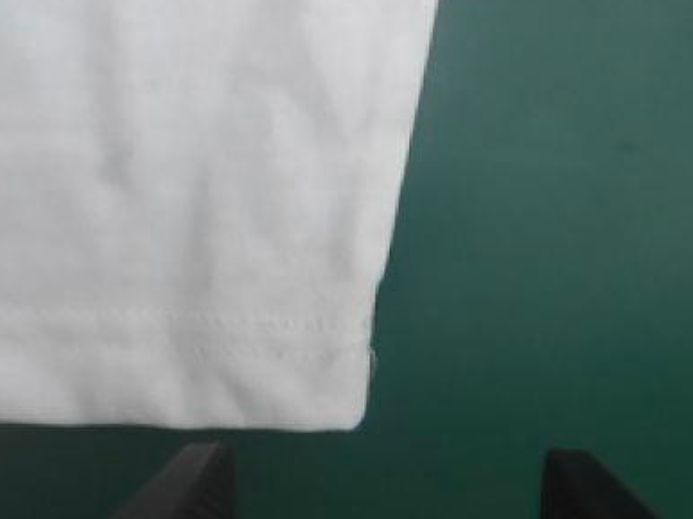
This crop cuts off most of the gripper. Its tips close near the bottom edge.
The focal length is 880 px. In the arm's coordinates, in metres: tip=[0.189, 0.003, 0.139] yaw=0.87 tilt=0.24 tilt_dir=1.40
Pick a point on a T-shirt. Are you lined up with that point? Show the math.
T-shirt: pixel (112, 114)
Where the gripper would land: (326, 372)
Gap right in the image ≈ -0.038 m
Gap up in the image ≈ 0.050 m
Image right, in the arm's axes = (cos(yaw), sin(yaw)) = (cos(0.87), sin(0.87)) = (0.645, 0.764)
Image up, in the arm's axes = (-sin(yaw), cos(yaw)) = (-0.764, 0.645)
Move = gap right · image right + gap up · image up = -0.038 · (0.645, 0.764) + 0.050 · (-0.764, 0.645) = (-0.063, 0.003) m
Target = tip + move = (0.189, 0.003) + (-0.063, 0.003) = (0.126, 0.006) m
Length of the move = √((-0.063)² + 0.003²) = 0.063 m
Lined up (within 0.02 m)? 0.063 ≥ 0.02, so no
